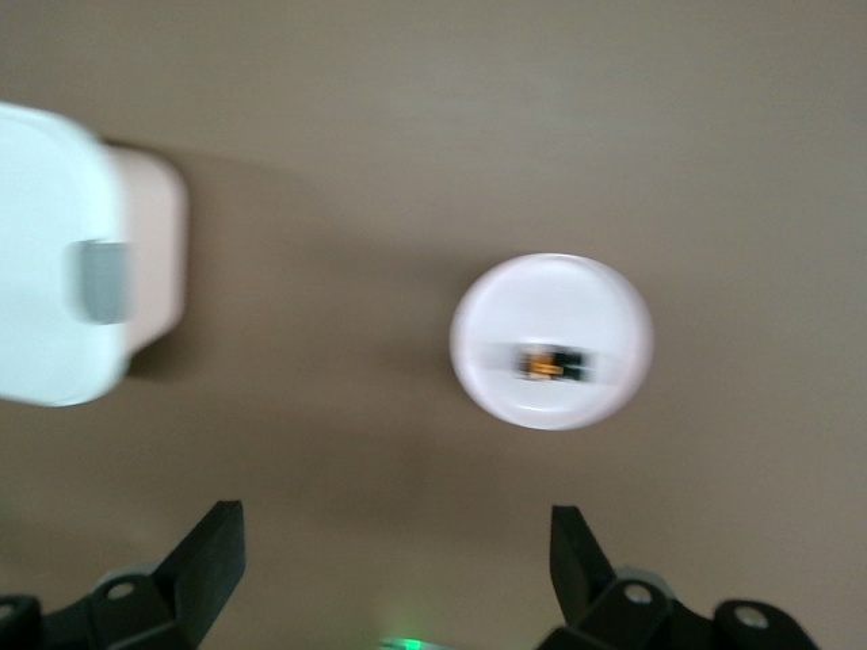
how far sideways is the switch at x=547, y=362 from the tool tip
a. right by 0.12 m b. left by 0.12 m
a
What is the forward (approach-axis) distance from the jaw tips to the switch at x=547, y=362?
a. 0.16 m b. 0.07 m c. 0.35 m d. 0.77 m
c
